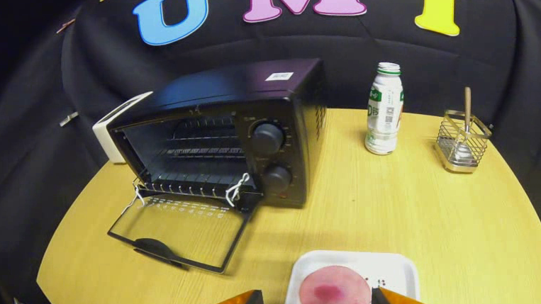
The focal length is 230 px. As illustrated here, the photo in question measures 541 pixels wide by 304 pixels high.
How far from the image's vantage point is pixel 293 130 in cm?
25.4

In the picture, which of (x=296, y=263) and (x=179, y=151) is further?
(x=179, y=151)

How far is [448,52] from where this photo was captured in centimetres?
52.6

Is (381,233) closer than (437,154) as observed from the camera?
Yes

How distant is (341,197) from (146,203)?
38.7cm

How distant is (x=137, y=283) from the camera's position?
0.272 metres

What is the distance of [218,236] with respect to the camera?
325mm

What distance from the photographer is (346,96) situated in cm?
71.2

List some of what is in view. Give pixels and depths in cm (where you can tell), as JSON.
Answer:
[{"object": "round pink food", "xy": [335, 293], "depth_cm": 20.8}, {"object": "toaster oven", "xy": [229, 133], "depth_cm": 46.6}, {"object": "wire holder", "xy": [461, 142]}, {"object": "bottle", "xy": [384, 108], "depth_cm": 36.8}, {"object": "yellow wooden counter", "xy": [427, 218], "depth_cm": 26.5}]

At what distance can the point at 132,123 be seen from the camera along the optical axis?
0.311m

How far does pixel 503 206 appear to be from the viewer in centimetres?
23.3

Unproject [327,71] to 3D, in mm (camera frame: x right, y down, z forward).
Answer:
(161, -296, 674)

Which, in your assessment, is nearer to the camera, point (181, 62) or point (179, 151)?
point (179, 151)

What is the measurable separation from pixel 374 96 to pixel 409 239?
27.8 centimetres

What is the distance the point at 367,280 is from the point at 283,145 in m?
0.208

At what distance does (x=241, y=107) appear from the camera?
0.247m

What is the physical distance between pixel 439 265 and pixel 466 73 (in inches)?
29.66

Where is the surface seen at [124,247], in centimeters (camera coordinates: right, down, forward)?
(-29.3, 17.9, 34.4)
